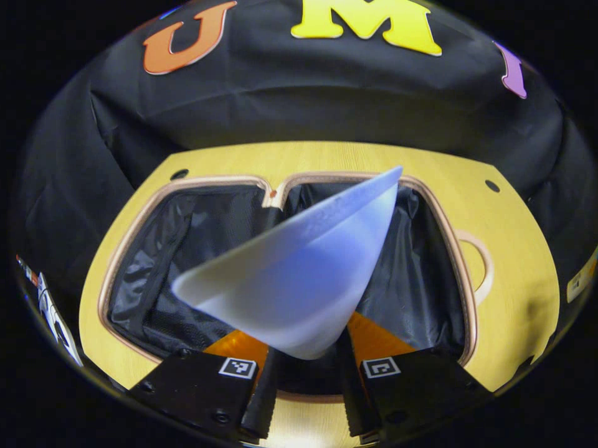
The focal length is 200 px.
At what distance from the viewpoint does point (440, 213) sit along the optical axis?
8.16 inches

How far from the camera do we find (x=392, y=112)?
359 millimetres

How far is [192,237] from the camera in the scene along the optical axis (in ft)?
0.804

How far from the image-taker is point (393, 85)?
293 millimetres

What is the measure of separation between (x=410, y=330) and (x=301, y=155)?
0.444 meters

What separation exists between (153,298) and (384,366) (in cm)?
24.9

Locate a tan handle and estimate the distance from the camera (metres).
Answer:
(480, 267), 0.225 metres

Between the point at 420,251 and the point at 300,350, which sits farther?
the point at 420,251

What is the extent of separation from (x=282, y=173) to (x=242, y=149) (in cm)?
18.6

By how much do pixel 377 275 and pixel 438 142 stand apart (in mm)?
469

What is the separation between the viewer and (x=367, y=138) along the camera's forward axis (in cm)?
44.1

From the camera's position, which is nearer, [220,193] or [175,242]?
[175,242]

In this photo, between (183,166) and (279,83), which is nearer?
(279,83)

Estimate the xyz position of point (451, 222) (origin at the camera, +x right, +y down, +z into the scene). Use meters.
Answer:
(0.290, -0.005, 0.295)

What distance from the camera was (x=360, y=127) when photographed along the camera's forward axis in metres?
0.415

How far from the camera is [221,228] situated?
249 millimetres

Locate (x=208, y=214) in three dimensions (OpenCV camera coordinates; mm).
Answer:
(-131, -16, 267)

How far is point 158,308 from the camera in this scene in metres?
0.171
